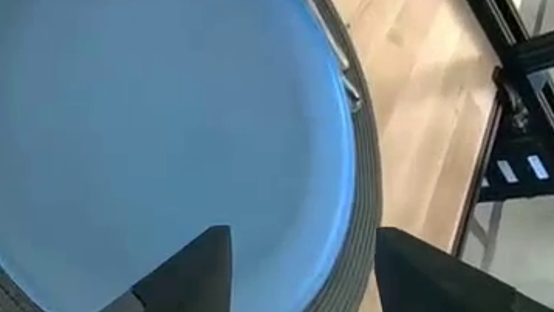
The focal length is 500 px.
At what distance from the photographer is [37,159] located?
0.231 metres

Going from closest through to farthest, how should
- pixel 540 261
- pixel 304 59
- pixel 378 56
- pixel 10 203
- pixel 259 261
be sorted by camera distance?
pixel 10 203, pixel 259 261, pixel 304 59, pixel 378 56, pixel 540 261

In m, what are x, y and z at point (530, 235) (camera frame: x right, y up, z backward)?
(1.207, -0.382, -2.430)

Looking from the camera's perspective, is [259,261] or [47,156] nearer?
[47,156]

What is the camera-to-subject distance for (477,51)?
602mm

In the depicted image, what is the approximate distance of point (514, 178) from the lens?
29.68 inches

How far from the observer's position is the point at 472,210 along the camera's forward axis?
0.524m

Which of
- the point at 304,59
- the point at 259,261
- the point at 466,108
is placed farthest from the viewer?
the point at 466,108

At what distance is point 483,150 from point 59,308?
481mm

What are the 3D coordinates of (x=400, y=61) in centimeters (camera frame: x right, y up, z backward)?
(11.5, 9.0, -48.0)

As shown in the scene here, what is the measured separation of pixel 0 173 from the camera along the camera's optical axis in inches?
8.58

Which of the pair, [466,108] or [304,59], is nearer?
[304,59]

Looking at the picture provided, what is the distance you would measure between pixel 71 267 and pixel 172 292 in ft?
0.604

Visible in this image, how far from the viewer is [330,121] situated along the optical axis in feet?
1.229

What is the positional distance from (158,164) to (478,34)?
482 mm

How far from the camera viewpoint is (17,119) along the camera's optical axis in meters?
0.228

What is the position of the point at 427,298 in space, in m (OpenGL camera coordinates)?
(0.024, -0.023, -0.081)

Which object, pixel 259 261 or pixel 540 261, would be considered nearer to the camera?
pixel 259 261

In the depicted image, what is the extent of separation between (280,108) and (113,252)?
0.509 feet

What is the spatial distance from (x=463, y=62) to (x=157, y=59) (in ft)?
1.315

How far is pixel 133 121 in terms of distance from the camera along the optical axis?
0.270m

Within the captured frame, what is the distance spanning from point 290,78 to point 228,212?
4.49 inches

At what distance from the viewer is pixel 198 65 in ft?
1.008
